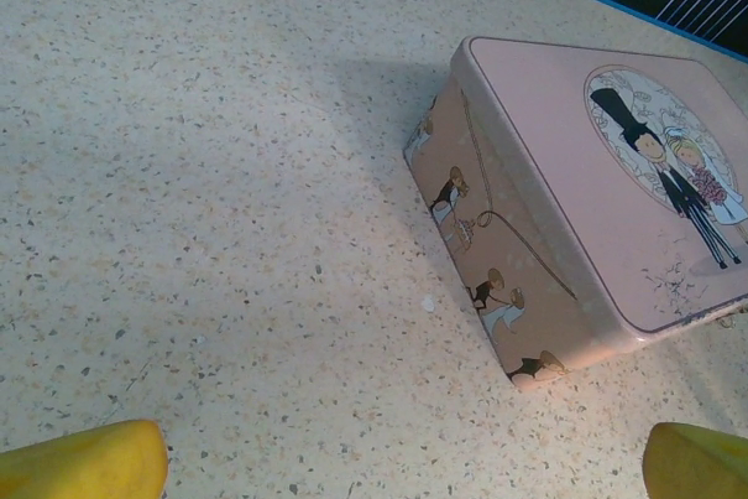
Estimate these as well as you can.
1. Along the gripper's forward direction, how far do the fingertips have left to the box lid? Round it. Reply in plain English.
18 cm or so.
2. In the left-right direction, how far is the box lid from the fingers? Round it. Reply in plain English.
13 cm to the right.
